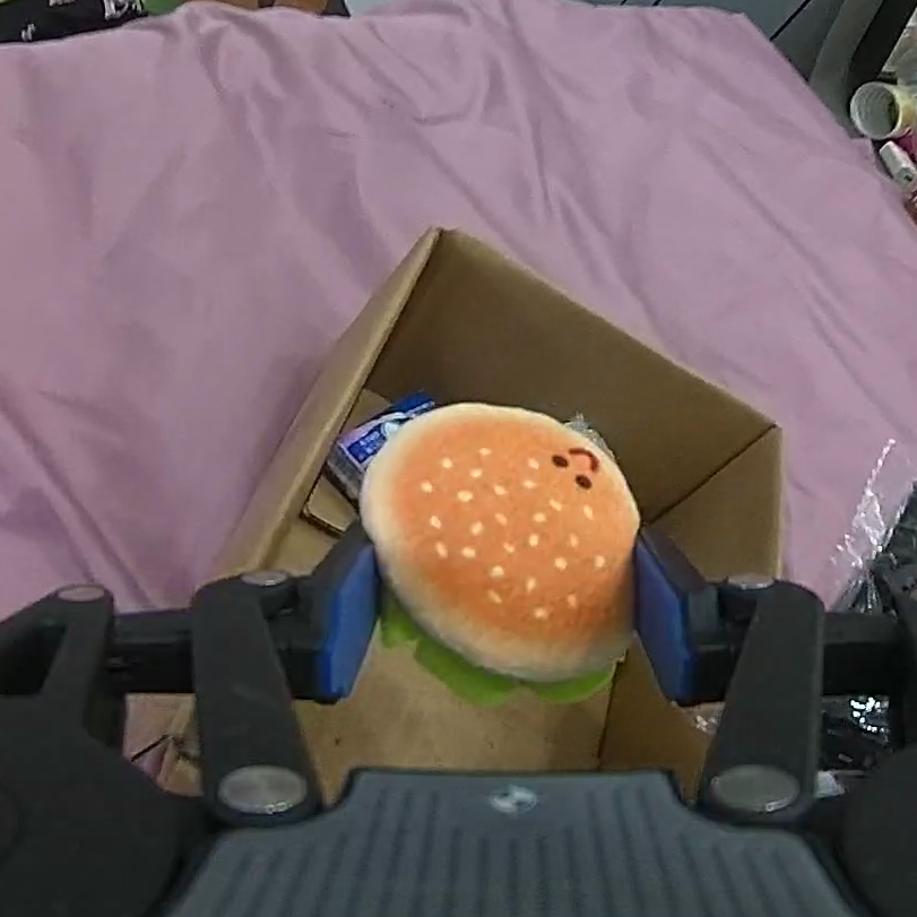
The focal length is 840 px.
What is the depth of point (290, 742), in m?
0.066
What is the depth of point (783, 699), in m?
0.073
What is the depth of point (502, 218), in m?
0.434
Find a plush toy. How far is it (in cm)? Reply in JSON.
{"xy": [498, 519], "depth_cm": 12.7}
